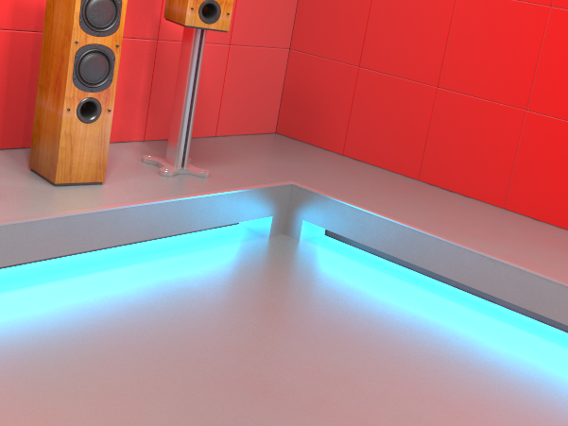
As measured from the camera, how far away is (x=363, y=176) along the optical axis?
167 inches

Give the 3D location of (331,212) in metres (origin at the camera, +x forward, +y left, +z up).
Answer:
(3.74, -0.21, 0.00)

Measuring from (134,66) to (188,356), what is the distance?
1811 millimetres

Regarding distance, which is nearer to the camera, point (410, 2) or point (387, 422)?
point (387, 422)

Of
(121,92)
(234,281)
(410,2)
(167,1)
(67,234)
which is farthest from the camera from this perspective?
(410,2)

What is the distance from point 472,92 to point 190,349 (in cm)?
214

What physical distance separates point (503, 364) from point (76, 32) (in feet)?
6.33

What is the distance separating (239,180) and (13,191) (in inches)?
39.8

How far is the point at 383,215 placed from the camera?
3573 millimetres

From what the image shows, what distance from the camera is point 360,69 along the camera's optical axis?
450 centimetres

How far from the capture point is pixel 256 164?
13.4ft

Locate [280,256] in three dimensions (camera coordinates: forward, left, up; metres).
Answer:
(3.63, 0.01, -0.19)

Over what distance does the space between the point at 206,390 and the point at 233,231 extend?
1.47 m

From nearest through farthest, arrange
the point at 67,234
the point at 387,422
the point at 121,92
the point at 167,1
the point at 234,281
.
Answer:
the point at 387,422
the point at 67,234
the point at 234,281
the point at 167,1
the point at 121,92

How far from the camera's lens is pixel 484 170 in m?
4.10

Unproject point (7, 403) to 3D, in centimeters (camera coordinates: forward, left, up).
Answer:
(223, 70, -48)

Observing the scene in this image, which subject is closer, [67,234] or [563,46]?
[67,234]

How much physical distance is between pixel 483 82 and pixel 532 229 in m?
0.78

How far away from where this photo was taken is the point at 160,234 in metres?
3.32

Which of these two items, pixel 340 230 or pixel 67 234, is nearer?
pixel 67 234

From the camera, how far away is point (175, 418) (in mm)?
2277

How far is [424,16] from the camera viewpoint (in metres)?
4.21

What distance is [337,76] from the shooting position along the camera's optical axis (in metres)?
4.60
